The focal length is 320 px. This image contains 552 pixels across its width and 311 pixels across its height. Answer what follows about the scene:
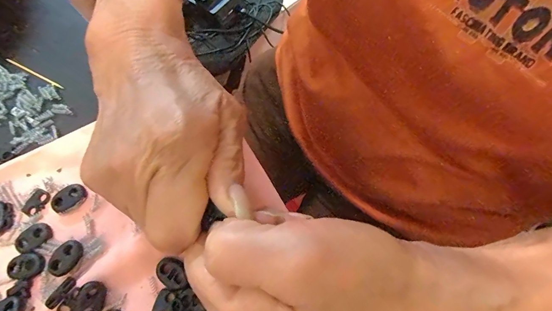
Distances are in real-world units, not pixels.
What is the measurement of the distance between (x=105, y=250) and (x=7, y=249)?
2.55 inches

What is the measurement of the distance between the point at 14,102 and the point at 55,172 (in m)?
0.07

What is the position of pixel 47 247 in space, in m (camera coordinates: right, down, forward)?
(-0.143, 0.057, 0.198)

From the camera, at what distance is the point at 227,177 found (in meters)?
0.14

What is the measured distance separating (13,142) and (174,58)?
151 mm

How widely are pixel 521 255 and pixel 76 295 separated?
0.23m

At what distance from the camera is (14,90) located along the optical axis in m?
0.24

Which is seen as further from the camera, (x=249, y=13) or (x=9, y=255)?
(x=249, y=13)

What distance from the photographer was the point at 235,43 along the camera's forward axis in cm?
57.5

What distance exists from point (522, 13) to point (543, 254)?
11.7 centimetres

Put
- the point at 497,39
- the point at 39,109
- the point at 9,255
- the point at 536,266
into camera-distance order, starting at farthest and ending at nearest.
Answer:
the point at 39,109 → the point at 9,255 → the point at 497,39 → the point at 536,266

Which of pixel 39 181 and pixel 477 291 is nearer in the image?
pixel 477 291

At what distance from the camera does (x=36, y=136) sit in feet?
0.74

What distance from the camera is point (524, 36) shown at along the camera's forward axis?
0.15 meters

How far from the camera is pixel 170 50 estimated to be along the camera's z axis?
170 millimetres

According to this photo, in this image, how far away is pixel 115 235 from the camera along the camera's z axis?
0.20 m

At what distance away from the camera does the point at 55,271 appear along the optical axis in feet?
0.61

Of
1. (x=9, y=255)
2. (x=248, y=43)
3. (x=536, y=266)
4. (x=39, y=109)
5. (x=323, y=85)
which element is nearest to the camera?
(x=536, y=266)

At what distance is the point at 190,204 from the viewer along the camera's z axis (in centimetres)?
13.3

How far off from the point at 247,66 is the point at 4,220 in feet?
1.45

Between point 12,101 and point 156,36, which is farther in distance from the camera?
point 12,101

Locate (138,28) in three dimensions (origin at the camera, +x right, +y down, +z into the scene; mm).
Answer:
(-74, -68, 170)

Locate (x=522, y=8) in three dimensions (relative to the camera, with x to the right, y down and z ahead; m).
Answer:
(0.121, -0.072, 0.153)
